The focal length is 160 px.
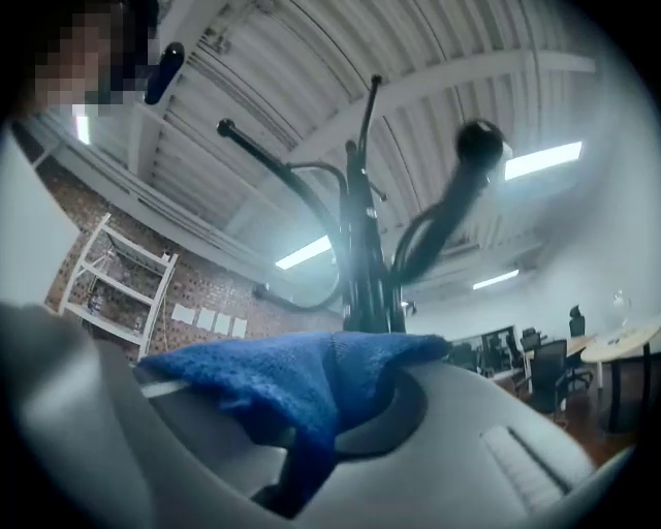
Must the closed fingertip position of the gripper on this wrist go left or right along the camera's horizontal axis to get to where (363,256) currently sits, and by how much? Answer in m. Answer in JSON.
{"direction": "right", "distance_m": 0.032}

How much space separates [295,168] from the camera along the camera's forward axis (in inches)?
13.92

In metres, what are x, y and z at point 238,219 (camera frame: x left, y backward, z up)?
(1.295, -1.892, 0.557)

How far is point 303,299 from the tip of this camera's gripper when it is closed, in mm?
3604

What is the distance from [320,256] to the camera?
2926mm

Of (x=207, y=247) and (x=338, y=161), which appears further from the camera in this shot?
(x=207, y=247)

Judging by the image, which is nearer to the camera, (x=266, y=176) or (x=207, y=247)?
(x=266, y=176)

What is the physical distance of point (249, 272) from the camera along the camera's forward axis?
265.3 centimetres

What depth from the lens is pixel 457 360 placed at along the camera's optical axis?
1.970 meters

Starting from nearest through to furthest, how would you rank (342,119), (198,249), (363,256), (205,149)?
1. (363,256)
2. (342,119)
3. (205,149)
4. (198,249)

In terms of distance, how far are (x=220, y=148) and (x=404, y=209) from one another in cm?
241.3

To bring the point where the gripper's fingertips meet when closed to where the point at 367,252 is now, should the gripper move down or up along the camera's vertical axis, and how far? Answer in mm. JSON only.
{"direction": "up", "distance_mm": 60}

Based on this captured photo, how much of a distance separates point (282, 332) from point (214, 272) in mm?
1707

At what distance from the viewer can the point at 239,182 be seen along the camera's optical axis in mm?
1691

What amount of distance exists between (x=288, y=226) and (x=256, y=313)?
1656mm

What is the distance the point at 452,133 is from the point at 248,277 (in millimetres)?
3519

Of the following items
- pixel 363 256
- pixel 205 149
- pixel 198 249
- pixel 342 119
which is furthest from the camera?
pixel 198 249

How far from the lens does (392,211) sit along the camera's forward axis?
2.064m

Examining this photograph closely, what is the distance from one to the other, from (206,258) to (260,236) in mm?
986

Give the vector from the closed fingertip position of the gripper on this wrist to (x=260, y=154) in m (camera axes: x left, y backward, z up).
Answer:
(0.073, -0.036, 0.169)

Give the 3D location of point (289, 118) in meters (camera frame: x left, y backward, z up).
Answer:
(0.412, -1.132, 1.330)

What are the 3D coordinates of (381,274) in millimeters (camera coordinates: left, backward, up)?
(-40, -129, -12)

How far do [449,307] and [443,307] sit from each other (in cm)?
17.9

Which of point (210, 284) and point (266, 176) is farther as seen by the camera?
point (210, 284)

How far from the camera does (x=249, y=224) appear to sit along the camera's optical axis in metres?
2.325

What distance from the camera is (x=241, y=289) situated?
2475 mm

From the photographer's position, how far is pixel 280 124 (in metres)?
1.175
